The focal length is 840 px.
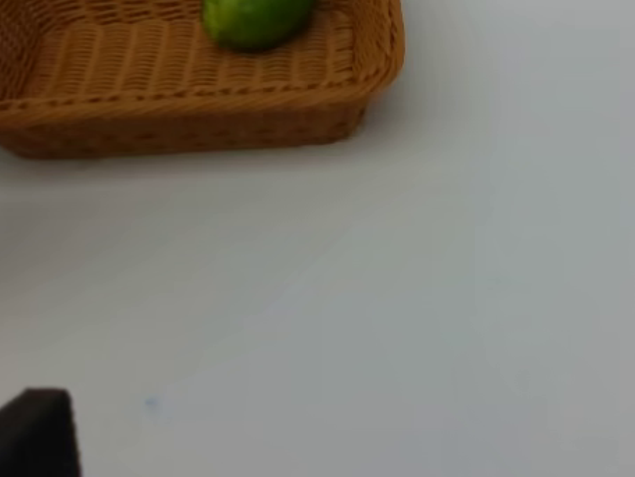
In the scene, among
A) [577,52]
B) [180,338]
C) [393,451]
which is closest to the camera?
[393,451]

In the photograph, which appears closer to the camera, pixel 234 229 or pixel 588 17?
pixel 234 229

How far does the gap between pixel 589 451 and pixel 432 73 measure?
0.30 metres

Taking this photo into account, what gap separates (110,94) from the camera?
0.52 m

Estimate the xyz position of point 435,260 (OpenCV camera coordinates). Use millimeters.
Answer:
(67, 12, 475)

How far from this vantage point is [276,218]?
0.51 metres

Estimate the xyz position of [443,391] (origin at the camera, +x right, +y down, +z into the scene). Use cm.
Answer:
(6.2, 7.5, 41.7)

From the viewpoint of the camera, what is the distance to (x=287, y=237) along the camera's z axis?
49.9 cm

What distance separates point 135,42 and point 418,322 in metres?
0.34

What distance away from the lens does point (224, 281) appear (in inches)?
18.89

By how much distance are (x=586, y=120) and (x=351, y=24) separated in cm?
19.4

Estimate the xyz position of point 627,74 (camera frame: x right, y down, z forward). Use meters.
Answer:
(0.214, -0.113, 0.573)

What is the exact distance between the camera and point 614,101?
0.55 meters

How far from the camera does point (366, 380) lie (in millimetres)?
426

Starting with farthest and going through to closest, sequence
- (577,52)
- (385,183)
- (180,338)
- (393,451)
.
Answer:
(577,52), (385,183), (180,338), (393,451)

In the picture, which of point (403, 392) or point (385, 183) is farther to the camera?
point (385, 183)

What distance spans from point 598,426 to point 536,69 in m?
0.28

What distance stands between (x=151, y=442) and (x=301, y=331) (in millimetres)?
94

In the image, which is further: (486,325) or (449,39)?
(449,39)

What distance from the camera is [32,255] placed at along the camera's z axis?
509 millimetres

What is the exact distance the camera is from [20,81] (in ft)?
2.03

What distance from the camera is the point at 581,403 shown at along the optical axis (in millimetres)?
406

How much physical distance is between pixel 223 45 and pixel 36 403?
523 mm
